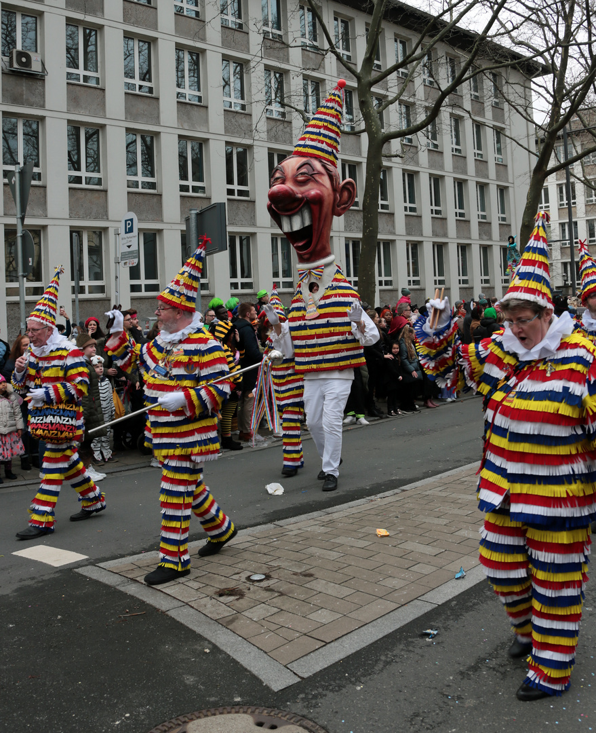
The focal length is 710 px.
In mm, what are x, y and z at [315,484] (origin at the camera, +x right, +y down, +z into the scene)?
(189, 1268, 7559)

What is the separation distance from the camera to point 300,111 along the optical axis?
54.4 ft

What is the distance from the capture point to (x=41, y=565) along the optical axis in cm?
523

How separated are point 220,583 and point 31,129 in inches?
721

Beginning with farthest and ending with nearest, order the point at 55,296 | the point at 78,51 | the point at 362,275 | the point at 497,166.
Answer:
the point at 497,166 → the point at 78,51 → the point at 362,275 → the point at 55,296

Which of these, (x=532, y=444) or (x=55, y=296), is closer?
(x=532, y=444)

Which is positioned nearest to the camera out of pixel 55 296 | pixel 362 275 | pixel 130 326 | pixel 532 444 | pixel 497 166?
pixel 532 444

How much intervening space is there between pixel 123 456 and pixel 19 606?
5.68m

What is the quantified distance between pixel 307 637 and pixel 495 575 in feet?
3.56

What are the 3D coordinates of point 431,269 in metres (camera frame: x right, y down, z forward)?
(5.76, -4.17, 30.41)

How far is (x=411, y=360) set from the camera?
42.7ft

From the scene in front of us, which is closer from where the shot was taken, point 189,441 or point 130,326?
point 189,441

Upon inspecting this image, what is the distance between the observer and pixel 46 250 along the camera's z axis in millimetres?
19609

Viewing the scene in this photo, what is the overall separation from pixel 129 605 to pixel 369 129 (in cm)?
1255

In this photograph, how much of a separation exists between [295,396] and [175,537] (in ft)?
11.8

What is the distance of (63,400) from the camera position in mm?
6250

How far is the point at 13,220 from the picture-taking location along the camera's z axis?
19000 millimetres

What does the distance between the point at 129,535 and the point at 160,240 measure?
17.0 metres

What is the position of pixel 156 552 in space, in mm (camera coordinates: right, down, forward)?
(-1076, 1414, 5355)

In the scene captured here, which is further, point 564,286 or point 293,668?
point 564,286

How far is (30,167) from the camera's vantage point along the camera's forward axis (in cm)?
934

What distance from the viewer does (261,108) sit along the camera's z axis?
2395 centimetres

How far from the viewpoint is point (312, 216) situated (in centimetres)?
750
